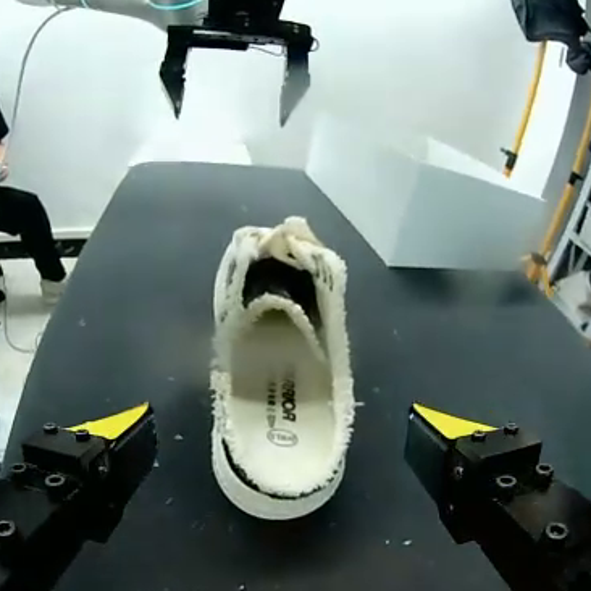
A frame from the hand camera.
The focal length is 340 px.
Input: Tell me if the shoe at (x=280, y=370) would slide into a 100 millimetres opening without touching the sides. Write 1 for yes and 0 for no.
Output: 1
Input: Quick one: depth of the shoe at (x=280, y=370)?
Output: 209 millimetres
